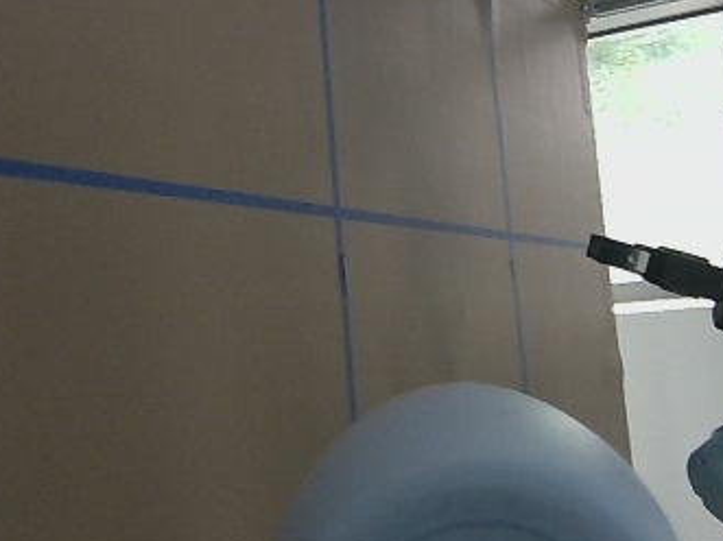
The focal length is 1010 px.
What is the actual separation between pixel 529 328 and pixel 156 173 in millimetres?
680

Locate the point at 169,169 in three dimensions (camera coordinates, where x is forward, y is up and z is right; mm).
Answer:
(720, 72, -136)

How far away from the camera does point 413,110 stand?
1.05m

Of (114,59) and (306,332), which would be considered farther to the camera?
(306,332)

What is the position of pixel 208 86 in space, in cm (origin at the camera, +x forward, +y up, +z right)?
(76.3, 13.9, -11.5)

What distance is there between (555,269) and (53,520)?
89.1cm

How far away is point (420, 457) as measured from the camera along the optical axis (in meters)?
0.20

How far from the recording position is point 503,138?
125.4 centimetres

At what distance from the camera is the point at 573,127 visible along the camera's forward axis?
148.7 centimetres

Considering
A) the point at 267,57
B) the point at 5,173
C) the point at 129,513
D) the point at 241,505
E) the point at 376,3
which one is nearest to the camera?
the point at 5,173

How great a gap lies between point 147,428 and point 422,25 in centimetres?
59.1

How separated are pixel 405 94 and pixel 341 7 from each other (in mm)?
132

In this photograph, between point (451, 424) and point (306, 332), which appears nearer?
point (451, 424)

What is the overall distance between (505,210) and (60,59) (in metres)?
0.71

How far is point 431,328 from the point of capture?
1042 mm

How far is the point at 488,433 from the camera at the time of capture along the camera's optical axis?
202 millimetres

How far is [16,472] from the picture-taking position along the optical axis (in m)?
0.59

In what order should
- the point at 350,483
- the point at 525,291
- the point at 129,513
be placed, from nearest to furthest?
the point at 350,483, the point at 129,513, the point at 525,291

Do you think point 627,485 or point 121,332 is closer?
point 627,485

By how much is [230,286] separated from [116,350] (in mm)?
126

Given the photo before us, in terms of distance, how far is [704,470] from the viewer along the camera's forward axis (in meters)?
0.82

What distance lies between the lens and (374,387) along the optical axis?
36.87 inches

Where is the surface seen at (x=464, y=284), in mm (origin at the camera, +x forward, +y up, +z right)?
(1124, -16, 114)
